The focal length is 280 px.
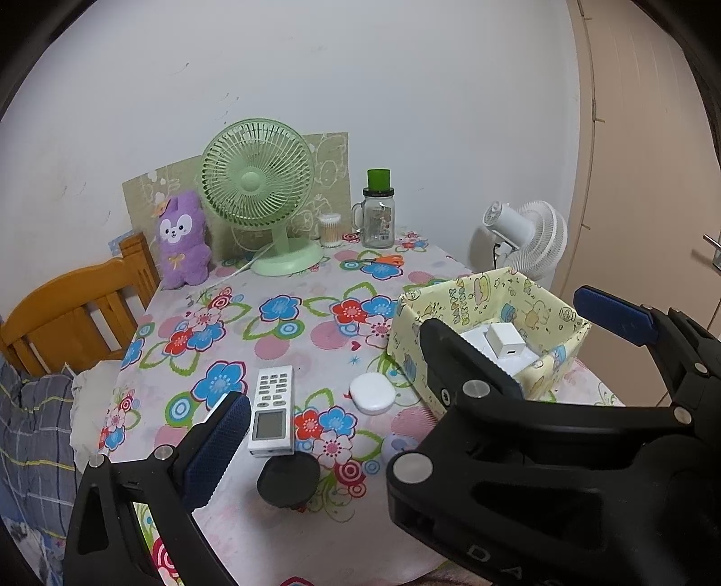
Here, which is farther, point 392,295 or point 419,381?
point 392,295

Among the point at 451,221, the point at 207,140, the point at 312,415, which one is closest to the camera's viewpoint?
the point at 312,415

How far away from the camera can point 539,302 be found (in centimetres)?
31.4

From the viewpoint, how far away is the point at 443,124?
0.642 meters

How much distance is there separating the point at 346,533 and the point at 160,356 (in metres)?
0.387

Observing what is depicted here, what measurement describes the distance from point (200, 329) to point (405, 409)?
360mm

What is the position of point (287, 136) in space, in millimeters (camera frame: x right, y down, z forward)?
(-127, -298, 380)

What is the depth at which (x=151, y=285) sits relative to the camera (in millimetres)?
563

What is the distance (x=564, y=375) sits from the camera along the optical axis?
29.9 centimetres

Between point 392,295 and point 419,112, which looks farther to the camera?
point 419,112

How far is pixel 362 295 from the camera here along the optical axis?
1.591 feet

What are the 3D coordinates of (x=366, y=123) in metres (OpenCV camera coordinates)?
(0.008, -0.490, 0.589)

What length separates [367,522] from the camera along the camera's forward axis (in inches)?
7.67

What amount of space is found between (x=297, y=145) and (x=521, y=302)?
0.428 m

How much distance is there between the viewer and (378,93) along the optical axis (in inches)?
21.45

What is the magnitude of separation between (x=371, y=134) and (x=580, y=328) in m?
0.643

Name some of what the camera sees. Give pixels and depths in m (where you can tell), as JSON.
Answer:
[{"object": "white round case", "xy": [372, 395], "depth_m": 0.294}, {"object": "wooden chair", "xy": [75, 311]}, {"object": "white fan", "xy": [527, 239], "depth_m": 0.728}, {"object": "green fan", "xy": [256, 189], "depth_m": 0.410}, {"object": "white charger", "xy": [505, 339], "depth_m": 0.329}, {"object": "yellow cartoon-print box", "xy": [473, 293], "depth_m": 0.341}]

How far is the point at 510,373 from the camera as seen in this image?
0.313 metres
